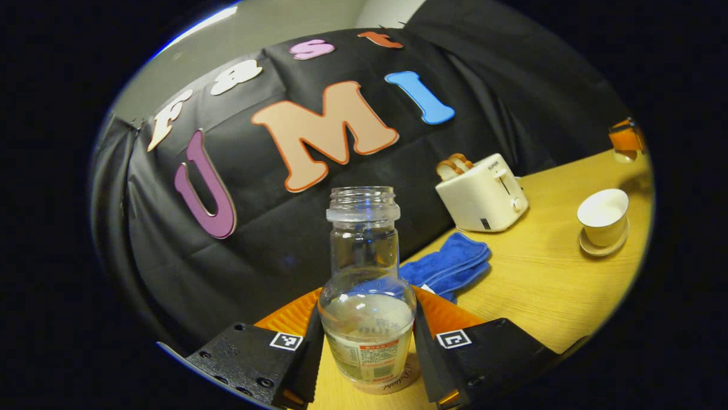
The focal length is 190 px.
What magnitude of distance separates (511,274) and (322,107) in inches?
23.97

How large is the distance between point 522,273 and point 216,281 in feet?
2.415

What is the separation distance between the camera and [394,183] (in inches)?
19.47

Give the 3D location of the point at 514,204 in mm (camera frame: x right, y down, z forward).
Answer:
(314, -2, 308)

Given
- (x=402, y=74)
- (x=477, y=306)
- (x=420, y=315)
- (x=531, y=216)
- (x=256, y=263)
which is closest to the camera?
(x=420, y=315)

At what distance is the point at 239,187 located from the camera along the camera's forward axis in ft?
1.433

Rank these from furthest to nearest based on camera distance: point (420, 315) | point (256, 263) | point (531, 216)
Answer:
1. point (256, 263)
2. point (531, 216)
3. point (420, 315)

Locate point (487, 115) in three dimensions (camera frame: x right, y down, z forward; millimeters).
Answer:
(533, -441, 616)

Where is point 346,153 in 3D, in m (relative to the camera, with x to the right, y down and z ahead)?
(-0.046, -0.150, 0.470)

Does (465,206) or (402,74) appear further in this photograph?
(402,74)

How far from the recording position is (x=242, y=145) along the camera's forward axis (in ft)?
1.440

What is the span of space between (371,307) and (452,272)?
8.97 inches

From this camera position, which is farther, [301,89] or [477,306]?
[301,89]

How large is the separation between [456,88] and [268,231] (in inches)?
35.46

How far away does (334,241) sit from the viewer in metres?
0.100

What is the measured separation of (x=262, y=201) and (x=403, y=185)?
1.234ft

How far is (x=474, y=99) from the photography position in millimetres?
603

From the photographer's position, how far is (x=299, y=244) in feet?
1.490

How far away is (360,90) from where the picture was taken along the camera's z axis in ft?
1.619

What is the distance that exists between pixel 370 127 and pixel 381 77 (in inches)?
10.11

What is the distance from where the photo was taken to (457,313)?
8.4 centimetres

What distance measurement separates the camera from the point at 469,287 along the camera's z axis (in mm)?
234
